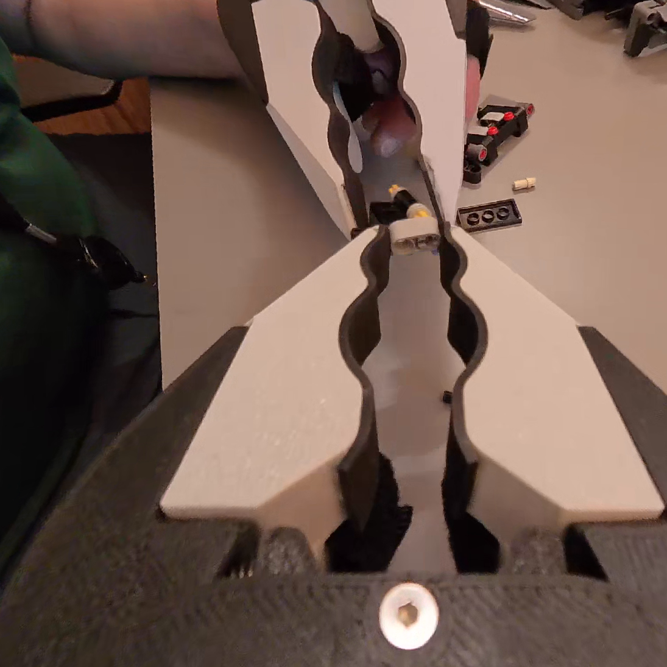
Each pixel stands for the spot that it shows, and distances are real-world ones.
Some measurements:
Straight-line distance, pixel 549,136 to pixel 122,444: 27.8 cm.
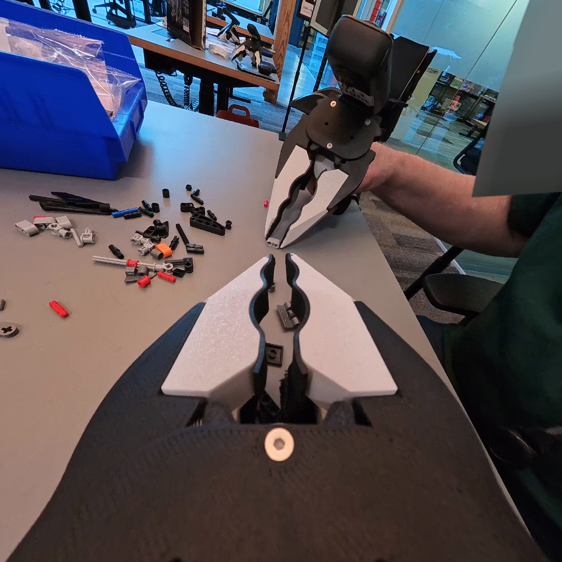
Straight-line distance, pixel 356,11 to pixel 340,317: 183.0 cm.
